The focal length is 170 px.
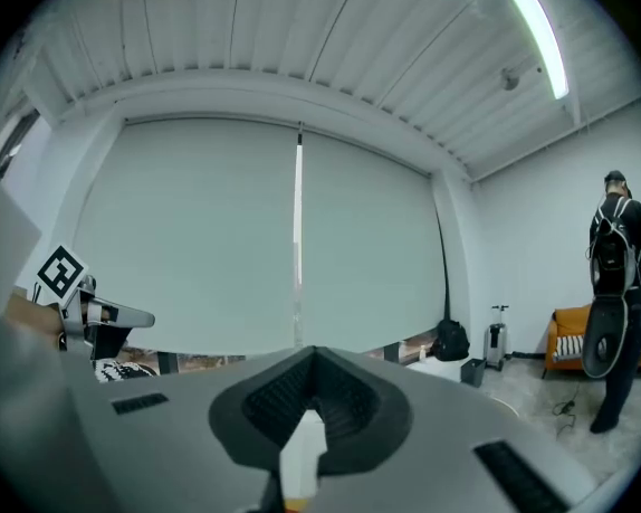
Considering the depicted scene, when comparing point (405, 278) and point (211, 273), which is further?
point (405, 278)

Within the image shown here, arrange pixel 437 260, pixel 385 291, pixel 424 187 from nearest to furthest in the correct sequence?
pixel 385 291 → pixel 437 260 → pixel 424 187

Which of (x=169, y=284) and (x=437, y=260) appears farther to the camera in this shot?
(x=437, y=260)

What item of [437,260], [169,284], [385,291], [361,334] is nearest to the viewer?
[169,284]

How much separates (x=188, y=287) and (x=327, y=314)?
865 mm

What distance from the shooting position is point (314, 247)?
1.122 metres

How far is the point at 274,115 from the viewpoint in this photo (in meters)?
1.236

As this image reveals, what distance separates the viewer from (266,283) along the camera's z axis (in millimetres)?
965

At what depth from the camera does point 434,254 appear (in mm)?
1653

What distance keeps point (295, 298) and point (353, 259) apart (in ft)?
1.670

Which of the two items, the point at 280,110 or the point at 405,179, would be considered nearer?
the point at 280,110

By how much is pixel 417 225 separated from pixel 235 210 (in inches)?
65.98

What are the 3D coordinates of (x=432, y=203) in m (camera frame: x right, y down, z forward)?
(1.409, -0.672, 1.847)

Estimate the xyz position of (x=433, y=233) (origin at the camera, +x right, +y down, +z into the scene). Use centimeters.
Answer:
(130.5, -28.0, 171.9)

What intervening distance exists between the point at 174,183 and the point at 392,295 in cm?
181.8

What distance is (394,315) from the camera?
49.85 inches

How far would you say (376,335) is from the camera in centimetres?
116.1

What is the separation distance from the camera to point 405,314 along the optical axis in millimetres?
1320

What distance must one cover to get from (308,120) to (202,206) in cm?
120.7

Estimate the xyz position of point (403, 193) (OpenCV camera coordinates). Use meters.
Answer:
(0.886, -0.674, 1.638)

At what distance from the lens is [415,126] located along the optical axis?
5.123 feet

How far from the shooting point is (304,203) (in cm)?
116.5

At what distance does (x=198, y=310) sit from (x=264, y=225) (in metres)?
0.644
